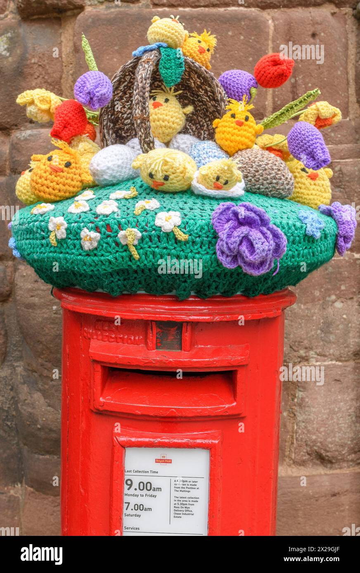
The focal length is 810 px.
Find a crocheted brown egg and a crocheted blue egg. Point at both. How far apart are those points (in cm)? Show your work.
Crocheted brown egg: at (264, 173), depth ~ 142.9 cm
Crocheted blue egg: at (206, 152), depth ~ 145.7 cm
Offset across the image ~ 10.9 cm
Depth offset = 145.7 - 142.9 = 2.8 cm
Distance = sqrt(offset across the image**2 + depth offset**2) = sqrt(10.9**2 + 2.8**2) = 11.3 cm
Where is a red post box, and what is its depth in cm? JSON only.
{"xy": [171, 414], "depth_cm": 142.2}
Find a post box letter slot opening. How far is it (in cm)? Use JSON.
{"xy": [167, 391], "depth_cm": 144.9}
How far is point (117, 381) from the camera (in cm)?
148.6
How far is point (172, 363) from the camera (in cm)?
140.3
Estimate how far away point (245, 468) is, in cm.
149.3
